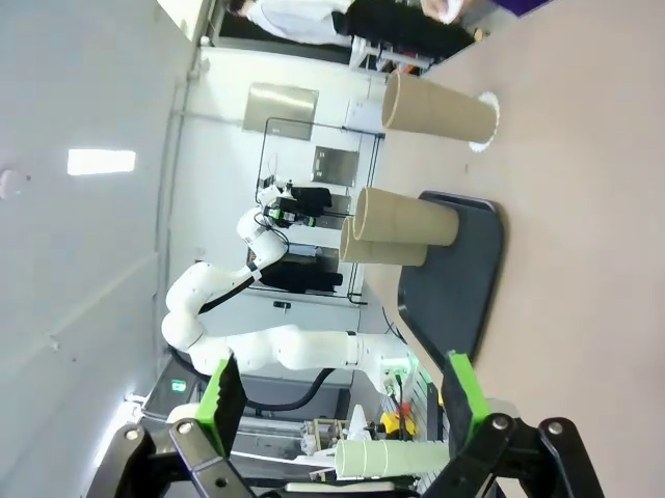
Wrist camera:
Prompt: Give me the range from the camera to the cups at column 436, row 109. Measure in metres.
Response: 0.469

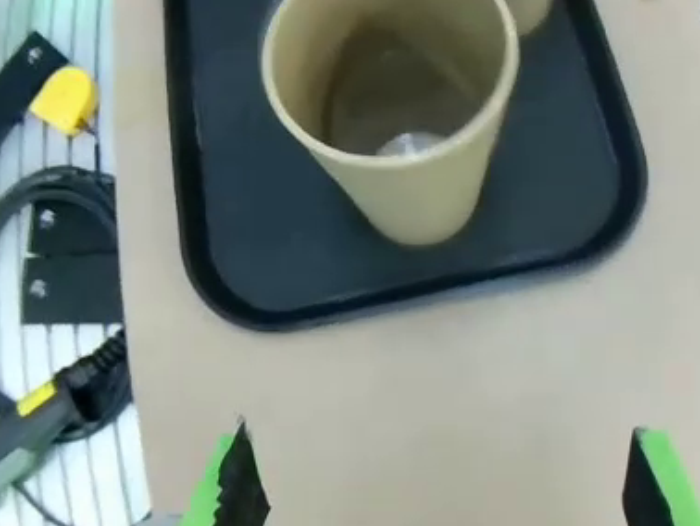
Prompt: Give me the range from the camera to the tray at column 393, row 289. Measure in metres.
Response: 0.358

